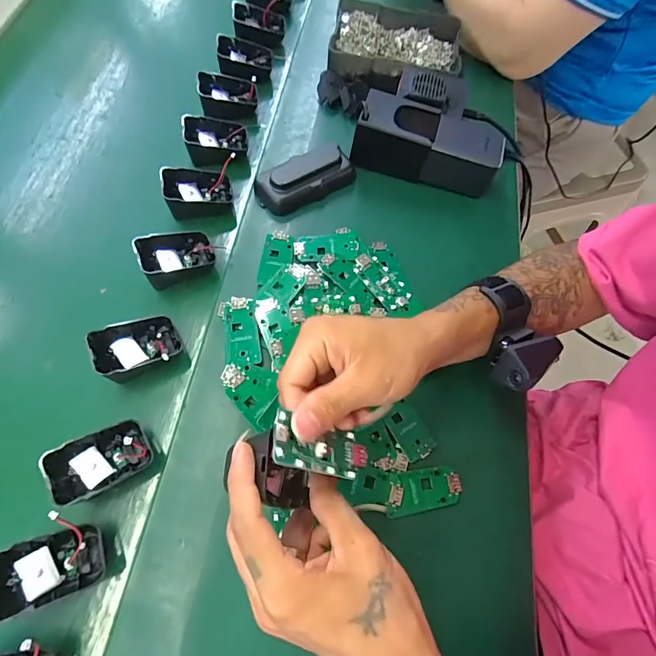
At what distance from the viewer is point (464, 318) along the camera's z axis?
0.301 metres

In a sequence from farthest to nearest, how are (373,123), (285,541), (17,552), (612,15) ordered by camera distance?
(612,15)
(373,123)
(17,552)
(285,541)

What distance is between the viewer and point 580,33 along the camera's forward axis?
0.514 metres

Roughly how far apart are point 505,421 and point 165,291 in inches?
13.18

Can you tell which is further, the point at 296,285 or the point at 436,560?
the point at 296,285

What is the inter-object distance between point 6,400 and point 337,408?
0.554 m

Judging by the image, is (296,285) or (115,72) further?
(115,72)

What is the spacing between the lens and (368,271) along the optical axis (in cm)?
40.6

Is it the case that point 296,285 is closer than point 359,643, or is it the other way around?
point 359,643

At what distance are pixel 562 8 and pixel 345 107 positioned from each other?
0.288 meters

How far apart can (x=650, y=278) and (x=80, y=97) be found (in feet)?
2.118

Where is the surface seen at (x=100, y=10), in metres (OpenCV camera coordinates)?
(-0.410, -0.572, 0.745)

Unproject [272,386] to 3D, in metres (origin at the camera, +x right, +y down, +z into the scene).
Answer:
(-0.047, 0.050, 0.354)

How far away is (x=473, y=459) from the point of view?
1.136 ft

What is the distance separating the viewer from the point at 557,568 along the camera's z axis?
365 mm

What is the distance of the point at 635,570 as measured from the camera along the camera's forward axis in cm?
34.1

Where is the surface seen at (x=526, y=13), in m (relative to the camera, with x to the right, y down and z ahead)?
(0.242, -0.383, 0.504)

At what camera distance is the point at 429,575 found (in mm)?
307

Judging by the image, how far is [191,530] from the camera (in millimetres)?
315

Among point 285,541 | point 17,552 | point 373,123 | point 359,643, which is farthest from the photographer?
point 373,123

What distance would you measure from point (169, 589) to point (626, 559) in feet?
1.210

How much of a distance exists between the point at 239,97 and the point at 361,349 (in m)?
0.400

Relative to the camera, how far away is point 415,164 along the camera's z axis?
448 mm
